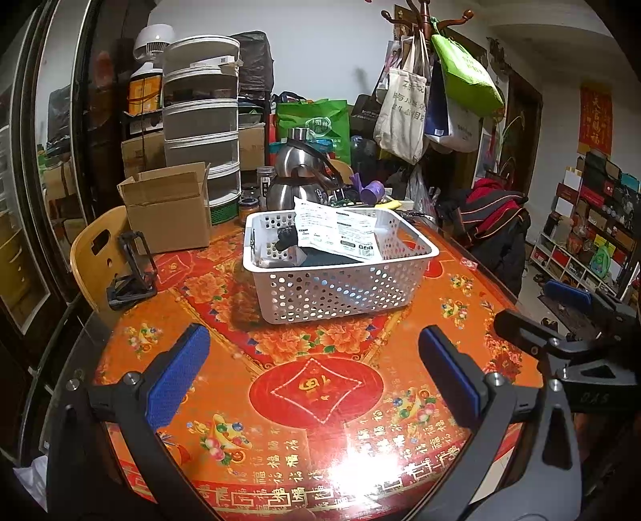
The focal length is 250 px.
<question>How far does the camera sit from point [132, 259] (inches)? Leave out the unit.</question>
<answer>14.5</answer>
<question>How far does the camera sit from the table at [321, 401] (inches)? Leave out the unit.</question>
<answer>11.0</answer>
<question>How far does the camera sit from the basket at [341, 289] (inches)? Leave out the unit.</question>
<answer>13.9</answer>
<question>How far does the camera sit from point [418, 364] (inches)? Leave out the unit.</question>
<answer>12.9</answer>
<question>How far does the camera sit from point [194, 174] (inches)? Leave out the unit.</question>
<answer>19.3</answer>
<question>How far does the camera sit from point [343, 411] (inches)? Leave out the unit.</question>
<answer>10.5</answer>
